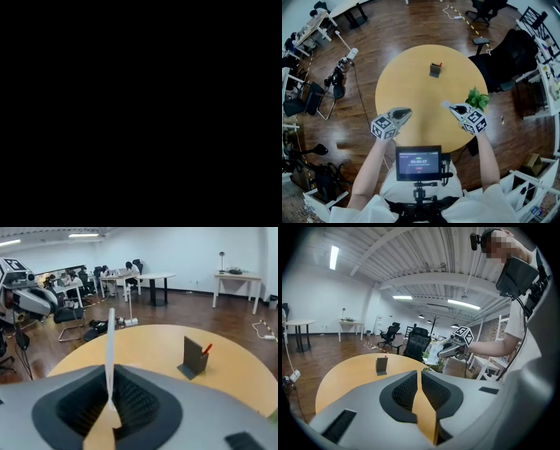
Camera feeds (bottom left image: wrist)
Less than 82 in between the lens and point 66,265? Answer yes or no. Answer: no
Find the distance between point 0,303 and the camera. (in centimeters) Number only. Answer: 16
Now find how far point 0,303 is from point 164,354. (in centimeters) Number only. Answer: 66
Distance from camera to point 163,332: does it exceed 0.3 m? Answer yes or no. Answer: yes
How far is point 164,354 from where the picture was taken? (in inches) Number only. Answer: 25
